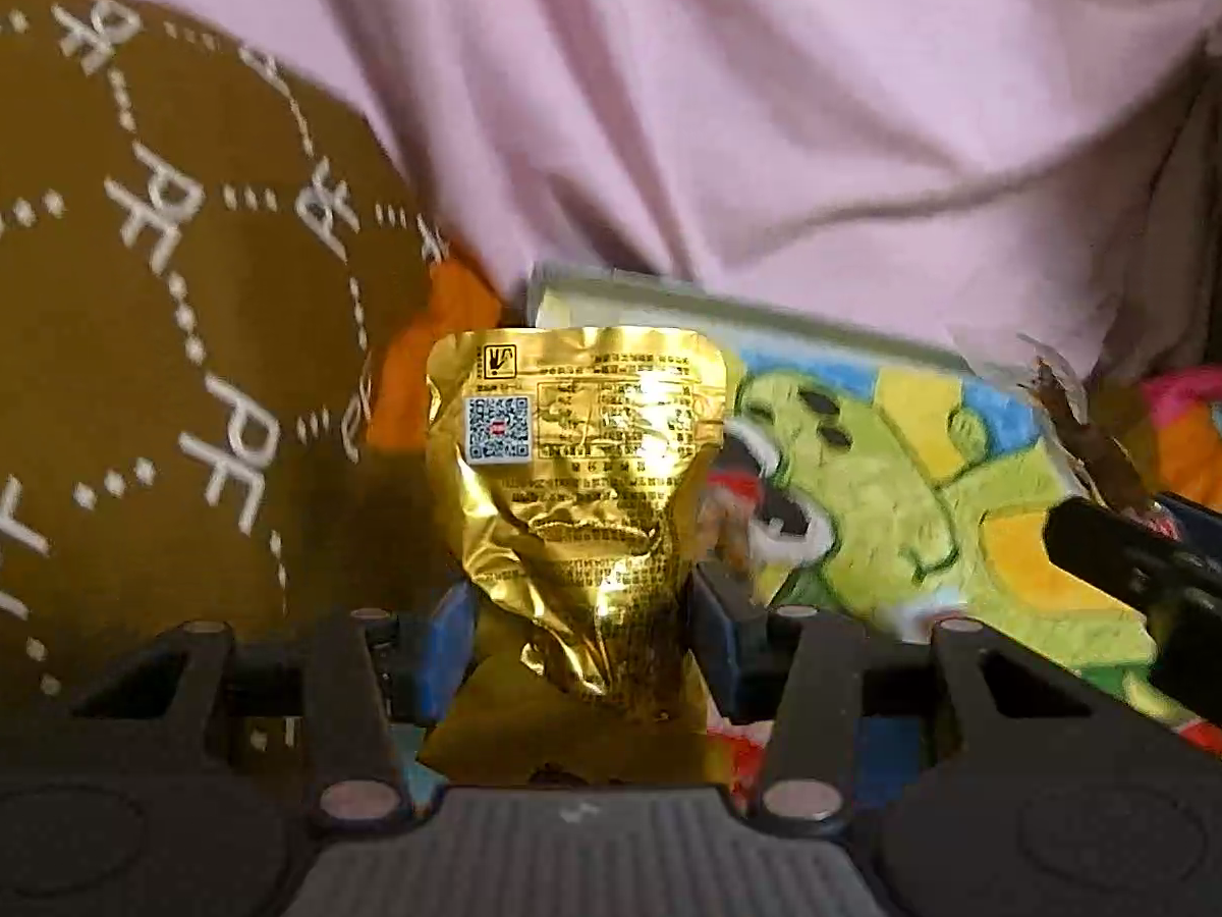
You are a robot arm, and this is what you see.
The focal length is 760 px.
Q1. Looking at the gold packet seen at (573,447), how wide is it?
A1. 49 mm

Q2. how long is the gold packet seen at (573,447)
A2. 72 mm

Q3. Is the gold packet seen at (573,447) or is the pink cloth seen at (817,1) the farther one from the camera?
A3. The pink cloth

